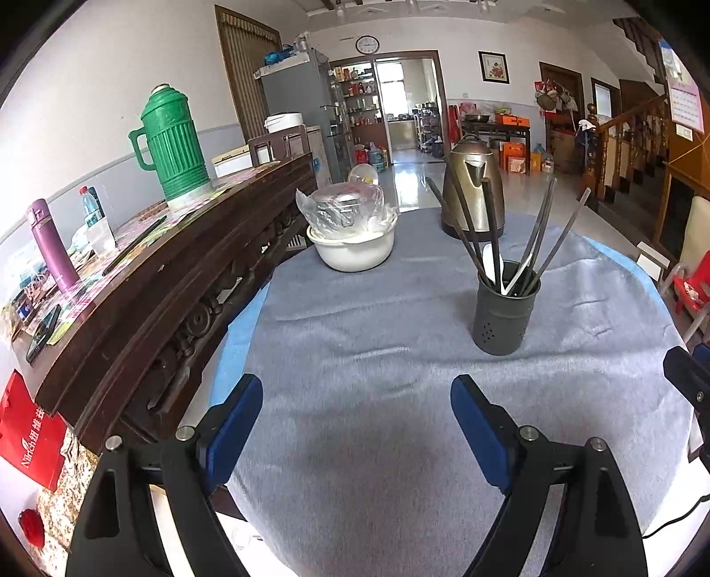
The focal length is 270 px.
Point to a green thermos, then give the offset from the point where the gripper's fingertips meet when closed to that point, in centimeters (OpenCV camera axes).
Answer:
(173, 147), offset (-41.6, -39.5, 31.4)

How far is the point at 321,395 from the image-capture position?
354 millimetres

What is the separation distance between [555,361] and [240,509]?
46.1cm

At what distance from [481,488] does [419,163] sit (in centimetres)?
465.3

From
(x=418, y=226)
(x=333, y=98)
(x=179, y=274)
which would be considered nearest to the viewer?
(x=179, y=274)

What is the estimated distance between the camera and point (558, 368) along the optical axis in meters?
0.302

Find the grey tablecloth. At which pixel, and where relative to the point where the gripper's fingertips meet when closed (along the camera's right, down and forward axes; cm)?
(377, 355), offset (3.3, 4.1, 26.2)

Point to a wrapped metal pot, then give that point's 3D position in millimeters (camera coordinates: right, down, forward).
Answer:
(346,209), at (-16, -170, 473)

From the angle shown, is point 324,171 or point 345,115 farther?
point 345,115

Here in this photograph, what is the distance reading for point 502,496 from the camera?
0.667 ft

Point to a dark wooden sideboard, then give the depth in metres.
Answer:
(147, 284), 0.293 metres

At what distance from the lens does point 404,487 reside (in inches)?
9.51

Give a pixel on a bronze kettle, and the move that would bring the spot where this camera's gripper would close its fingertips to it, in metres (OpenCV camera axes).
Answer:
(475, 187), offset (0.267, -0.294, 0.393)

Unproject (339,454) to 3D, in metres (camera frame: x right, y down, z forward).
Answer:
(-0.018, 0.176, 0.285)

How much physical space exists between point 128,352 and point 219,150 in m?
2.161

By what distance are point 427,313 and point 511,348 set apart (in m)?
0.155

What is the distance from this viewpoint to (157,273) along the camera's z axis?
1.018 ft

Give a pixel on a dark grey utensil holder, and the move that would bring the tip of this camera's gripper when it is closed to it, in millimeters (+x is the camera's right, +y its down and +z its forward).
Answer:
(504, 313), offset (189, -23, 178)

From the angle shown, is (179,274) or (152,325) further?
(179,274)

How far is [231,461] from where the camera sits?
71mm

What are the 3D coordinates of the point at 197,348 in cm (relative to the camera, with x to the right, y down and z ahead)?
(-25.3, 7.1, 38.3)

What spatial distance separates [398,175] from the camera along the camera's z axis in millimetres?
3519

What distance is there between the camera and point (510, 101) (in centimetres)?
297.2
